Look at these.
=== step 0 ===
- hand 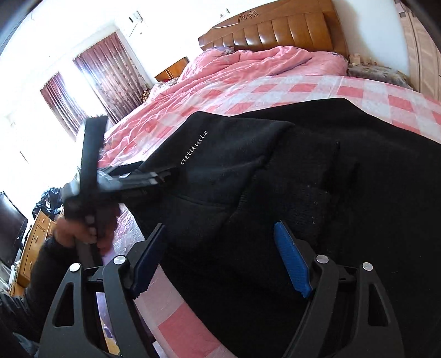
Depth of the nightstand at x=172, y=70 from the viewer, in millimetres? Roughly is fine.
About 2727 mm
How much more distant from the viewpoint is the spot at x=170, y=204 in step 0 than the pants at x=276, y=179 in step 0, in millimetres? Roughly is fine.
About 47 mm
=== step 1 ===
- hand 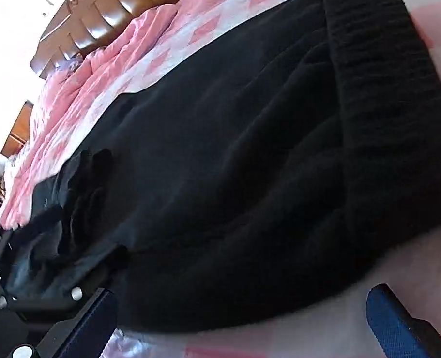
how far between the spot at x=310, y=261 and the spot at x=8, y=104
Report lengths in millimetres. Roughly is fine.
About 3594 mm
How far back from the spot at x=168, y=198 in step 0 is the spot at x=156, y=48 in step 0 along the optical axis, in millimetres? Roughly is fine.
About 2278 mm
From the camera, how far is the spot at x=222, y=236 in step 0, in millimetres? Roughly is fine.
About 131 mm
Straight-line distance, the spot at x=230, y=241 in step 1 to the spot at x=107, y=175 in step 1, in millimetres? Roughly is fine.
About 207 mm
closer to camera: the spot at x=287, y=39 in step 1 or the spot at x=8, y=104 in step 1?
The spot at x=287, y=39 in step 1
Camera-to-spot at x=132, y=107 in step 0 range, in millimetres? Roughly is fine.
About 3595 mm
